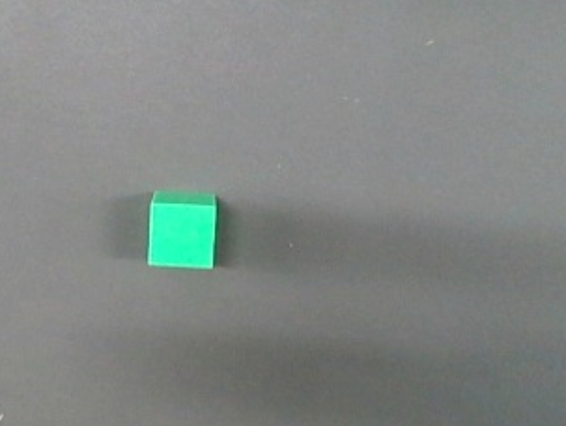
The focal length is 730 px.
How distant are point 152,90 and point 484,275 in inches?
8.75

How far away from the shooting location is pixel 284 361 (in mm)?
442

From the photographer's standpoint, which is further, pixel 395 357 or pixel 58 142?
pixel 395 357

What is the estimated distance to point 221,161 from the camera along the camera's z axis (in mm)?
416

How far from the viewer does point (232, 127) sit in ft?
1.357

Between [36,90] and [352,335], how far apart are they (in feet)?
0.769

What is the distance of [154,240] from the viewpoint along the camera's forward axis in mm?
388

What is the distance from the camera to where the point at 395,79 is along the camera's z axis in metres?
0.418

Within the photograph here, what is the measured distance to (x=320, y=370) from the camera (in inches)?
17.56

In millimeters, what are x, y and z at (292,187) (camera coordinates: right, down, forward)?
(4, -14, 424)

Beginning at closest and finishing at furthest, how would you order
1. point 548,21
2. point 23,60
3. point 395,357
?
point 23,60, point 548,21, point 395,357

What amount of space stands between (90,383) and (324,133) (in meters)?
0.205

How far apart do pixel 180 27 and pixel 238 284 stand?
0.498 ft

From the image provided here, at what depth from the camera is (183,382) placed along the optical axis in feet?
1.436

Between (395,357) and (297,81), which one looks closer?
(297,81)

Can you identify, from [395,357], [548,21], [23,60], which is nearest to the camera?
[23,60]

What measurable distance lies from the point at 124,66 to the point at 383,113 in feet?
0.486

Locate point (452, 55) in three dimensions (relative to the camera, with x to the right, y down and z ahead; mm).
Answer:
(92, -87, 419)

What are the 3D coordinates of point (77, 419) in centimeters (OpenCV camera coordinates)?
(-12.8, 12.9, 43.4)

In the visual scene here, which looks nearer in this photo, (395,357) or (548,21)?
(548,21)

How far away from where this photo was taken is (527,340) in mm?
458

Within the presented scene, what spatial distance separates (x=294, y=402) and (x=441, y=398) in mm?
90

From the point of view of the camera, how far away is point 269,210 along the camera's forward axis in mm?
424
